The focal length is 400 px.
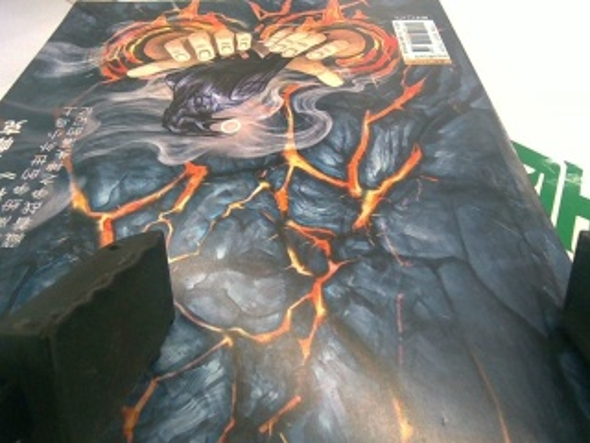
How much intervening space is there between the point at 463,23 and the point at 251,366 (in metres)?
0.233

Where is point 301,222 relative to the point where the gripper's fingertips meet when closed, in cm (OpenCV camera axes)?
(-1.7, -0.6, 0.2)

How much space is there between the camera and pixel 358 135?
134 millimetres

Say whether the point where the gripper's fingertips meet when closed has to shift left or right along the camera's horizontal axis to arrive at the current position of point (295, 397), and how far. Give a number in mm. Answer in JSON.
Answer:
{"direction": "left", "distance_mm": 19}

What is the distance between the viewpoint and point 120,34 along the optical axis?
0.187 meters

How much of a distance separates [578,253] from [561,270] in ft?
0.087

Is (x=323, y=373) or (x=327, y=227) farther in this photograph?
(x=327, y=227)

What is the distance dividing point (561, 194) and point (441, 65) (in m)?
0.071

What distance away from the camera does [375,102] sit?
0.145 meters

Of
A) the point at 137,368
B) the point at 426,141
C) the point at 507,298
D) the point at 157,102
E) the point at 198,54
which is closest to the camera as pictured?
the point at 137,368

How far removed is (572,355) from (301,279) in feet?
0.212

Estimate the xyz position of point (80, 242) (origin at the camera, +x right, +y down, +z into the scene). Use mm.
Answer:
(-58, 6, 114)

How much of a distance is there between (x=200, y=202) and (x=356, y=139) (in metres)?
0.054

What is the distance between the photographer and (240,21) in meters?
0.190

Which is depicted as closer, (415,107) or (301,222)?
(301,222)

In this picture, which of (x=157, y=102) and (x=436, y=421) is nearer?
(x=436, y=421)

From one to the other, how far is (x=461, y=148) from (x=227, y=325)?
3.59 inches

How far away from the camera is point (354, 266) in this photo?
0.103 meters

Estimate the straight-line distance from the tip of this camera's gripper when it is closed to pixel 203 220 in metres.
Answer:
0.045

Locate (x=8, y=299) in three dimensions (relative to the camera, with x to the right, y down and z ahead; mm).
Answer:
(-70, 19, 104)

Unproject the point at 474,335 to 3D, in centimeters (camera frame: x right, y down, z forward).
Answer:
(4.2, 2.6, 8.9)

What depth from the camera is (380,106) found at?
0.143 m

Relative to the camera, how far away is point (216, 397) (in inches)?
3.38

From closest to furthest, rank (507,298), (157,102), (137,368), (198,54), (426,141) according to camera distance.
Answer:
(137,368), (507,298), (426,141), (157,102), (198,54)

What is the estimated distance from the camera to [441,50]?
0.166 m

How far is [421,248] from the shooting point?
0.344ft

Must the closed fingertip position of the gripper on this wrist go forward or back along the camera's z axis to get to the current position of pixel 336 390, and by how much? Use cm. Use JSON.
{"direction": "back", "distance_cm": 2.7}
